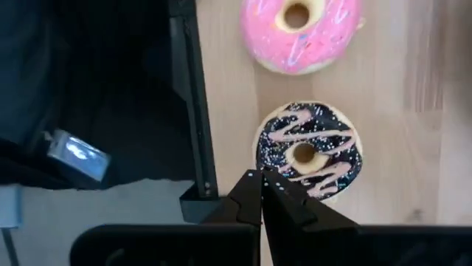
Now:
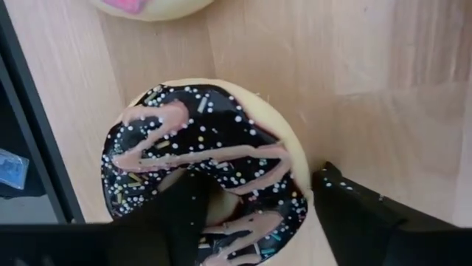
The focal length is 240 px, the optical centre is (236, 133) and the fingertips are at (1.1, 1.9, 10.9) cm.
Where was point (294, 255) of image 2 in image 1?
[347, 205]
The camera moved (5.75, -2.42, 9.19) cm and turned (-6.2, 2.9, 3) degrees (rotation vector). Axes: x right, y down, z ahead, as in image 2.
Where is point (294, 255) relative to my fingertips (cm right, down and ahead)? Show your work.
In image 1: (347, 205)
Lens distortion: small
Without the rotation = (347, 205) rotated by (6.2, -2.9, -3) degrees = (333, 171)
Shift in y = 171 - 255 = -84 px
Pixels from centre = 171 - 133 = 38 px
Depth = (focal length * move down - pixels from centre * move ahead) / shift = (240 * (-2.42) - 38 * 9.19) / (-84) = (-580.8 - 349.22) / (-84) = -930.02 / (-84) = 11.1 cm
Right of the camera = (x - centre x) * depth / focal length = (294 - 236) * 11.1 / 240 = 2.7 cm
Down from the camera = (y - centre y) * depth / focal length = (255 - 133) * 11.1 / 240 = 5.6 cm
From the fingertips = (right, down, depth) - fingertips = (2.7, 5.6, 11.1) - (1.1, 1.9, 10.9) = (1.6, 3.7, 0.2) cm
Is that point where the fingertips would close? no
